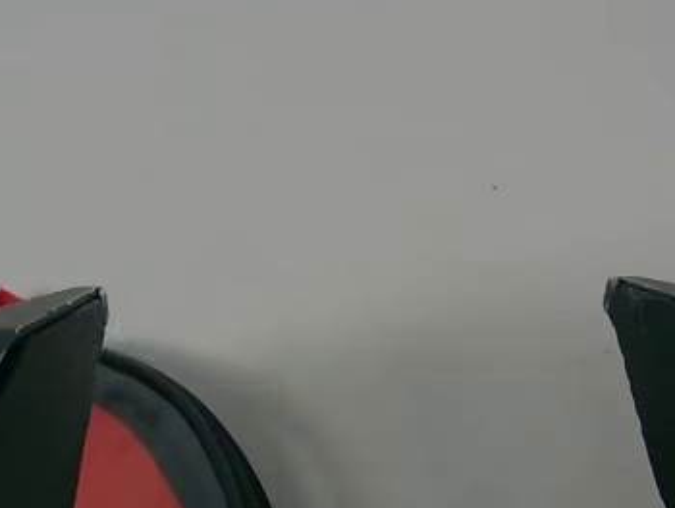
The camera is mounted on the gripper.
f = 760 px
Find the depth of pixel 161,366. Say it as you would aloud.
Answer:
Nineteen centimetres
Which is more close to camera, pixel 648,298 or pixel 294,479?
Answer:
Pixel 648,298
Who's closer to the camera, pixel 49,342 or pixel 311,493?
Answer:
Pixel 49,342
quick q: pixel 620,313 under 6.4 centimetres from the cam?
Answer:
No
